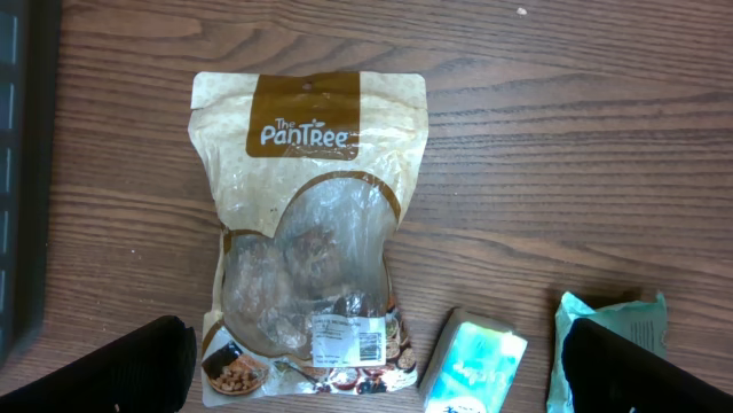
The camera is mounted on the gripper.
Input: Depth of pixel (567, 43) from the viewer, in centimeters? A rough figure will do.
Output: roughly 25 cm
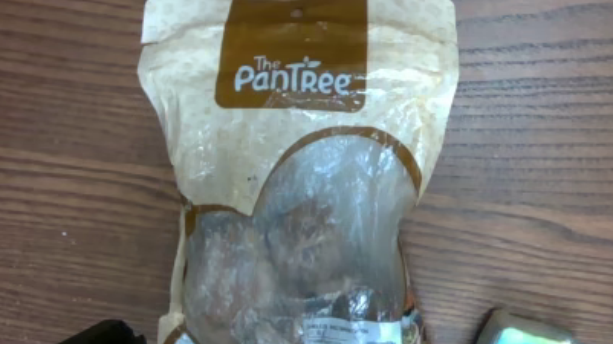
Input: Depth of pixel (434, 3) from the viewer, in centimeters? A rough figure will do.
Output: roughly 24 cm
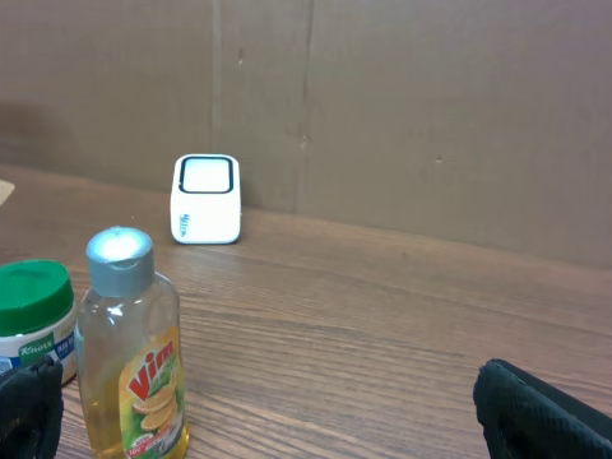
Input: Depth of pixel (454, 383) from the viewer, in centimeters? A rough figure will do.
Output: roughly 36 cm
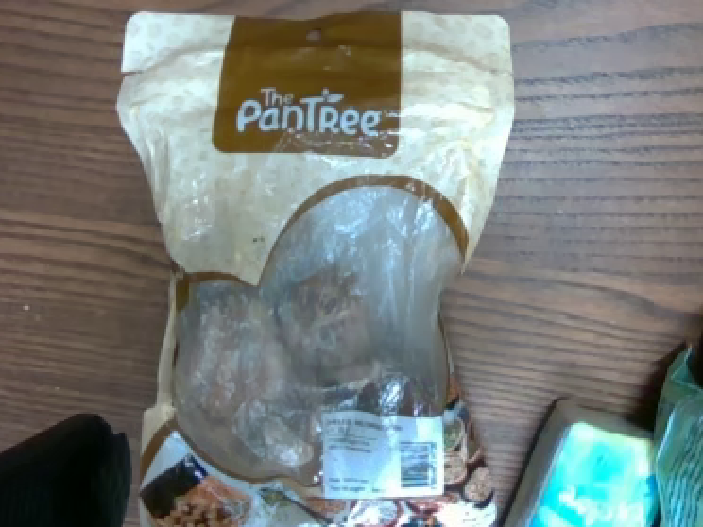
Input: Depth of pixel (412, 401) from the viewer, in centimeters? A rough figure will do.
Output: roughly 24 cm
